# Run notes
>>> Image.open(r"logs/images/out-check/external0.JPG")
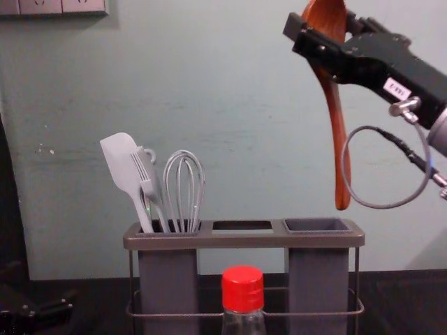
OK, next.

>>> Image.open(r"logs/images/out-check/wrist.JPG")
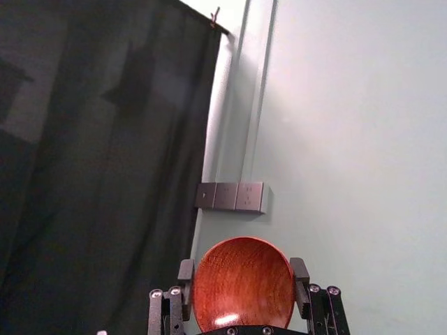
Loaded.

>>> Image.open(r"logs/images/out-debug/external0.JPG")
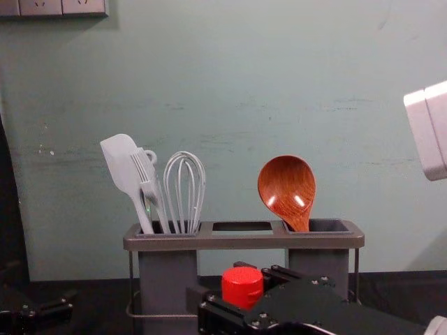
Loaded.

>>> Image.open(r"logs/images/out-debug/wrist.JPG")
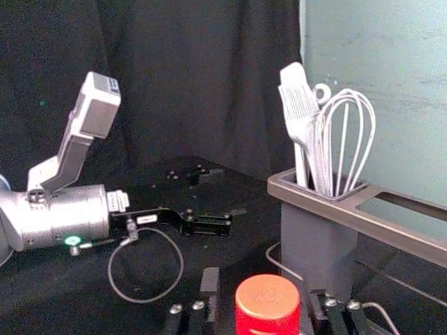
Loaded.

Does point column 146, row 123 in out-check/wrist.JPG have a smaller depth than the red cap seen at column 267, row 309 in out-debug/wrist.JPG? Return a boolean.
False
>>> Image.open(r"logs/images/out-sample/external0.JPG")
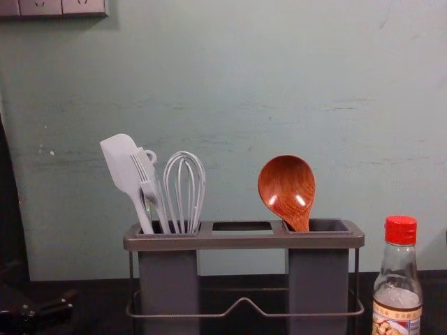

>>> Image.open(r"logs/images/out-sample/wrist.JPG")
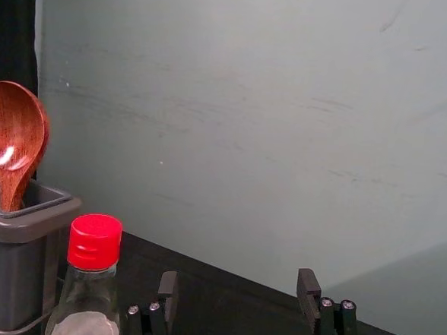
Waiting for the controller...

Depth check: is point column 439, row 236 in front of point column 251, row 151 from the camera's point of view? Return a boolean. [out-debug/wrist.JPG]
True
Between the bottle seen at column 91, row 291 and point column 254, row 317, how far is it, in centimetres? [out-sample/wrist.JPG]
Approximately 25.8 centimetres
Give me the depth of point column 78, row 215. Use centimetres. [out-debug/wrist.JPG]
Approximately 33.2 centimetres
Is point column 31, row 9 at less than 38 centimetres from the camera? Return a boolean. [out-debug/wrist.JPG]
False
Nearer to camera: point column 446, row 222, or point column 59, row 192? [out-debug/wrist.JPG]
Point column 446, row 222
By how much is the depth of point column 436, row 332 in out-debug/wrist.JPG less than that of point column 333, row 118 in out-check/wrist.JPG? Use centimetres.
42.4 centimetres
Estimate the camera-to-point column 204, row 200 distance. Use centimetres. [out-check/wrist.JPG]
Approximately 92.1 centimetres
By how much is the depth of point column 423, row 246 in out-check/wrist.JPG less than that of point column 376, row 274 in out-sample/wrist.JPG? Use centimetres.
14.2 centimetres
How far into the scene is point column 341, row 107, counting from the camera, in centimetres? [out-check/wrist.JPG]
Approximately 75.1 centimetres
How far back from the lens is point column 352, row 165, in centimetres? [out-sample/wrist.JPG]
Approximately 66.7 centimetres
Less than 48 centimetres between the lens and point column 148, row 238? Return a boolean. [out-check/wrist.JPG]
False
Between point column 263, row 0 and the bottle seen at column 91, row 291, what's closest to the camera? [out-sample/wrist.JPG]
The bottle seen at column 91, row 291
